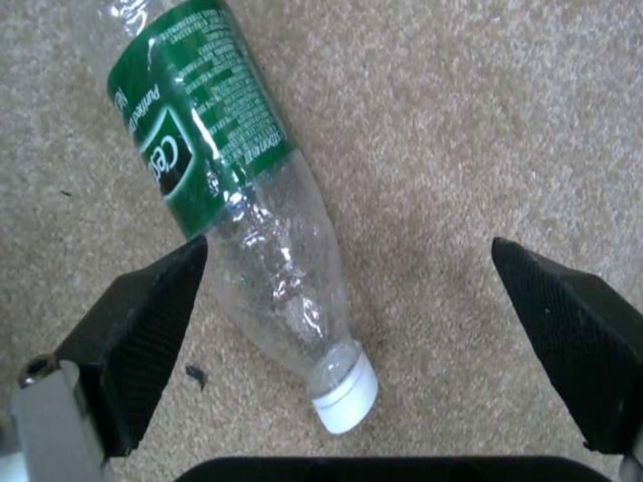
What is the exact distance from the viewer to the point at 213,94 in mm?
136

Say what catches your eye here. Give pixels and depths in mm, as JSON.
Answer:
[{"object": "bottle", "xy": [254, 220], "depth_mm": 140}]

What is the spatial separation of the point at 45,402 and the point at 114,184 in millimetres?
126

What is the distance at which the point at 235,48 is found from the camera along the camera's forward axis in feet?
0.479

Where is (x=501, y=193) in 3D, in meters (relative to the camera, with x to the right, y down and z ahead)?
(0.106, -0.021, 0.189)

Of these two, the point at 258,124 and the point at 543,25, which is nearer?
the point at 258,124

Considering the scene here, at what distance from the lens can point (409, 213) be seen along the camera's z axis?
181mm

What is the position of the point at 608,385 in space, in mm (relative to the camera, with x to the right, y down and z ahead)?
(66, 25, 74)

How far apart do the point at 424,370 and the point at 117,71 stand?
0.610 feet

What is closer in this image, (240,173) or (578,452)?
(240,173)

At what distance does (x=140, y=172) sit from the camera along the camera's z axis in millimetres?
167

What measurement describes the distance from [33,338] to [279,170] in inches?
5.43

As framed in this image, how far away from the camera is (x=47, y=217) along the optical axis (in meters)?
0.163

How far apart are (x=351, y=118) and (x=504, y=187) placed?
95 mm

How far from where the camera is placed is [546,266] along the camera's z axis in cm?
9.6

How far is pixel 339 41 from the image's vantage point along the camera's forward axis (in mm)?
178

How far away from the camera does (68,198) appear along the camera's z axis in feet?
0.539
